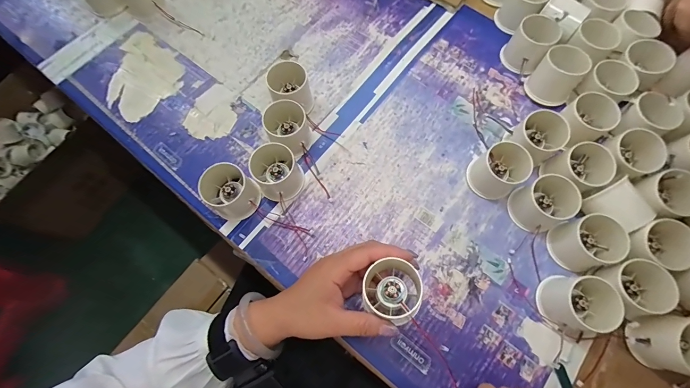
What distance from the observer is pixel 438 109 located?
1.380 ft

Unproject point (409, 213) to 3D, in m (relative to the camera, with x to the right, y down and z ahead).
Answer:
(0.078, 0.024, 0.380)

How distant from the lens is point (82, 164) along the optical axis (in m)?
0.882

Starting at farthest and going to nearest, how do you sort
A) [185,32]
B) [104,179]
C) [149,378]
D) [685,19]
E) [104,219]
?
1. [104,219]
2. [104,179]
3. [185,32]
4. [685,19]
5. [149,378]

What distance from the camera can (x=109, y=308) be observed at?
110.6 cm

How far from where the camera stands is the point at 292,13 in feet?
1.599

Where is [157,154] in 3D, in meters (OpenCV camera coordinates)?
(-0.241, -0.050, 0.403)

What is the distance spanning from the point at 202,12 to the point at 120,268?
41.48 inches

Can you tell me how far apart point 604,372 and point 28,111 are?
138.7cm

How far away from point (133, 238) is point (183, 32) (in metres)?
0.931

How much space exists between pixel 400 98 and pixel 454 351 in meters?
0.313

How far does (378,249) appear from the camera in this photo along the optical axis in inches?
11.49

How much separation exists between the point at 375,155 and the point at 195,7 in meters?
0.369

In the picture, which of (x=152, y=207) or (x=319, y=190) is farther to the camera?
(x=152, y=207)

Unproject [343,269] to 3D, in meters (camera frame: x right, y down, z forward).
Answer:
(-0.002, 0.069, 0.288)

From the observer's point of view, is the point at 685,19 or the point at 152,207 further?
the point at 152,207

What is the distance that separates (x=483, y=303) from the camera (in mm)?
345

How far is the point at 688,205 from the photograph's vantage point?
33.5 cm

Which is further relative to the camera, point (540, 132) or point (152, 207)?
point (152, 207)

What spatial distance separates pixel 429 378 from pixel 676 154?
37.0cm

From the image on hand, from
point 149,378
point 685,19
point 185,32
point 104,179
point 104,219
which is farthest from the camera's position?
point 104,219

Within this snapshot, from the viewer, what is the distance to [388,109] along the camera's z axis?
0.423m

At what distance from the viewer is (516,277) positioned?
35.3 centimetres
